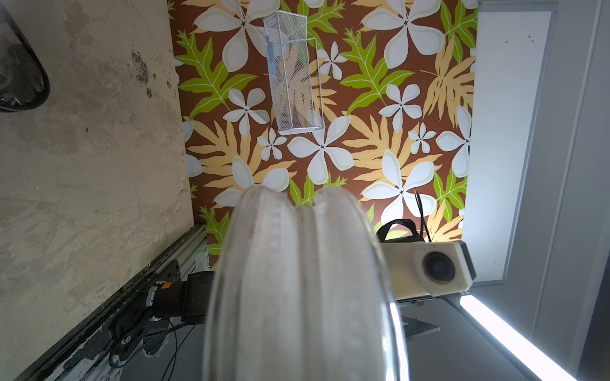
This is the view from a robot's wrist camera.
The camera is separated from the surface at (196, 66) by twenty-six inches.
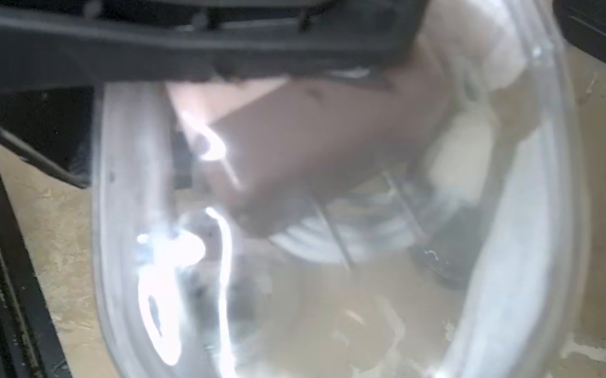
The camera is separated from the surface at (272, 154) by three inches.
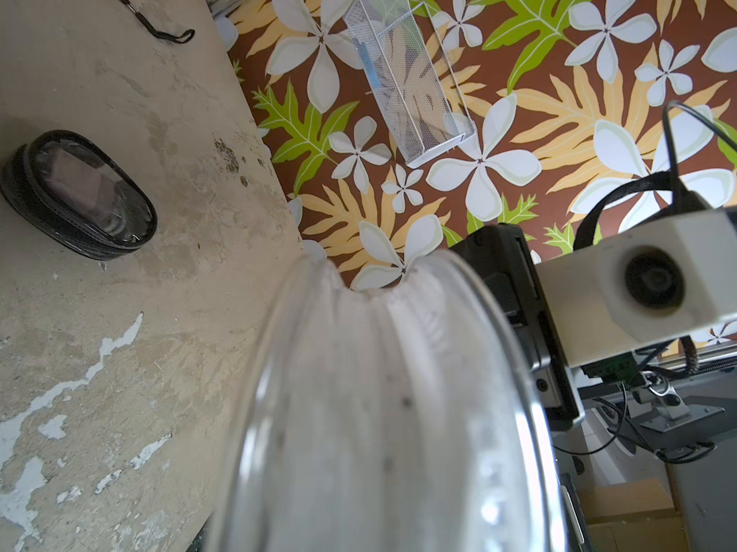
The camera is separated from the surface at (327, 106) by twenty-seven inches.
